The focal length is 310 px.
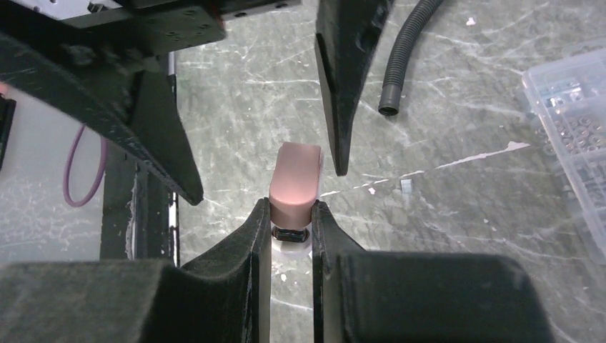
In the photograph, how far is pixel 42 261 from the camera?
44.3cm

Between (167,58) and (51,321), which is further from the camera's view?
(167,58)

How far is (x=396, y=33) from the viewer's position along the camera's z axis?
1.387ft

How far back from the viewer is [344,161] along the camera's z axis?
0.153 metres

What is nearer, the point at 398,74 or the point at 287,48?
the point at 398,74

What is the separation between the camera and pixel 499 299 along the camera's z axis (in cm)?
3.0

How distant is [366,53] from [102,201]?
47.7cm

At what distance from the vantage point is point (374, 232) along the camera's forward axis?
0.347m

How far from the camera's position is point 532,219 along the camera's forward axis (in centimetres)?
31.2

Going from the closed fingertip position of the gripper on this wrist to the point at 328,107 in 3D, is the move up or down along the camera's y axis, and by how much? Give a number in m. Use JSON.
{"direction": "up", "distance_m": 0.046}

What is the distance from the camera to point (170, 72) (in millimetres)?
504

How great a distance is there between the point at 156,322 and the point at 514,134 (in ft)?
1.302

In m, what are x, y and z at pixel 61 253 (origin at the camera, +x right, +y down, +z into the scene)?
(-0.353, 0.119, 0.439)

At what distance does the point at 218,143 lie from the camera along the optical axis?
0.437 metres

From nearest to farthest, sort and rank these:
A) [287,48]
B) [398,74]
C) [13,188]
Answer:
1. [398,74]
2. [287,48]
3. [13,188]

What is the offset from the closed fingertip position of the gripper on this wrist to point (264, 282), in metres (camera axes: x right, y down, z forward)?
(-0.011, 0.023, -0.034)

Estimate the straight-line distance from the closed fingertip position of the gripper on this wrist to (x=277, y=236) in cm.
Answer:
1.7

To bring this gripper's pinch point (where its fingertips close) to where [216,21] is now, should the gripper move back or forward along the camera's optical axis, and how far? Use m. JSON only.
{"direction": "back", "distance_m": 0.023}

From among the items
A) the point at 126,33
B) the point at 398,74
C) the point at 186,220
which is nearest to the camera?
the point at 126,33

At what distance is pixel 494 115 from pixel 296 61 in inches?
10.57

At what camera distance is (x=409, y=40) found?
39.1 cm

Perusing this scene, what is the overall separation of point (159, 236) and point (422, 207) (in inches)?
13.22

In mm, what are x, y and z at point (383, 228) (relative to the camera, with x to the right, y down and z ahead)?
(83, 65, 346)

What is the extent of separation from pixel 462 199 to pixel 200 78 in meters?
0.408

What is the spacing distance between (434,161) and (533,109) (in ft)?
0.356

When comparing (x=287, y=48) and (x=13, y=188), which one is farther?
(x=13, y=188)

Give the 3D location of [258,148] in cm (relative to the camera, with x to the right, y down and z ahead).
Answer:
(-6.8, -2.8, 41.8)
